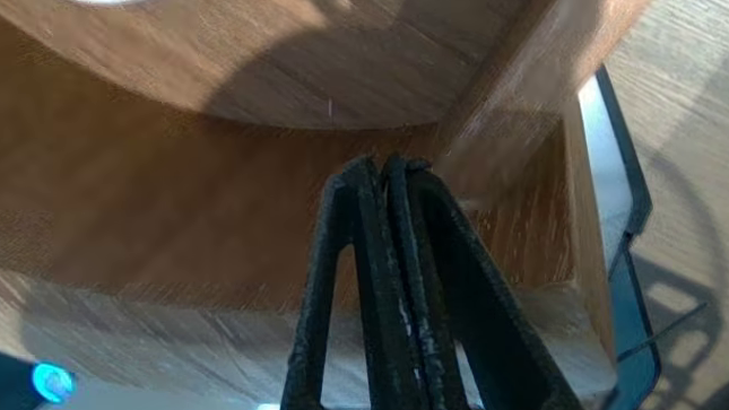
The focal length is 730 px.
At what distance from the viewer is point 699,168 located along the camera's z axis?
0.692m

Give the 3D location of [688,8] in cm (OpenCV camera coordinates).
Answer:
(26.7, -16.5, 63.8)

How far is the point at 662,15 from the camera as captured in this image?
0.646m

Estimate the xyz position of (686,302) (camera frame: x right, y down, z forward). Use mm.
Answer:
(305, 93, 742)

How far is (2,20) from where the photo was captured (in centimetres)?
20.3

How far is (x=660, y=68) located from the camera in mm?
664

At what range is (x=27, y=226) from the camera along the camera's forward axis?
0.158 m

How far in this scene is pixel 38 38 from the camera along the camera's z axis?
8.08 inches

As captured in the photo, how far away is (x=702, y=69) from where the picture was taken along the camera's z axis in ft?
2.154

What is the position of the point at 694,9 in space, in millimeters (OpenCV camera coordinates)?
(271, -163, 638)

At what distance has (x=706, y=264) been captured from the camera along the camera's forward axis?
72.4 centimetres

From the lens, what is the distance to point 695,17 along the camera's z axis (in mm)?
641
